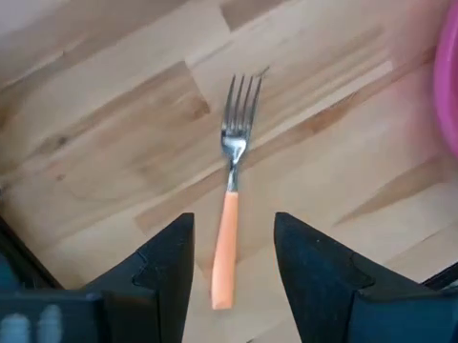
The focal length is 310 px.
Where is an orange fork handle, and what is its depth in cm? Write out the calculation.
Location: (226, 250)
Edge pixels: (213, 309), (247, 77)
Size in pixels = sqrt((247 - 213)^2 + (309 - 77)^2) = 234 px
Actual size: about 20.5 cm
Depth = focal length * actual size / size in pixels = 310 * 20.5 / 234 = 27.2 cm
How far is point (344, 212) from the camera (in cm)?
28.8
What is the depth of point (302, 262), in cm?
8.2
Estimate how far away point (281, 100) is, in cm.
24.7
